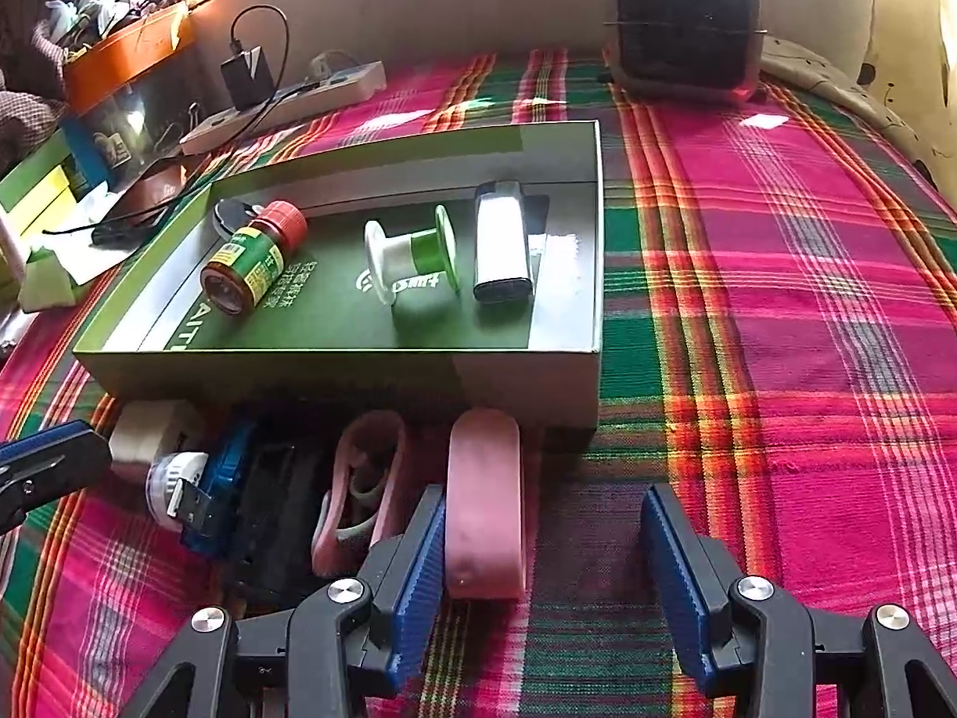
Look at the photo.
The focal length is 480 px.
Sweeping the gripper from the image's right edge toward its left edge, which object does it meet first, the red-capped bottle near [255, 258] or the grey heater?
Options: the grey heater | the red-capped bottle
the grey heater
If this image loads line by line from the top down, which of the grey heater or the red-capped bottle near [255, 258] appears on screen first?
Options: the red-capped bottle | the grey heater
the grey heater
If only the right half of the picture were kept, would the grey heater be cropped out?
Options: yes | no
no
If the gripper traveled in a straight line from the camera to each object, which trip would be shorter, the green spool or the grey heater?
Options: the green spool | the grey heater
the green spool
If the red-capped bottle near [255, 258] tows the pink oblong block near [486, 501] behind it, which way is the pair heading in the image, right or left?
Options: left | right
left
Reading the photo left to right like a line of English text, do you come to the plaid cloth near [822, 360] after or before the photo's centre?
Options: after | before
after
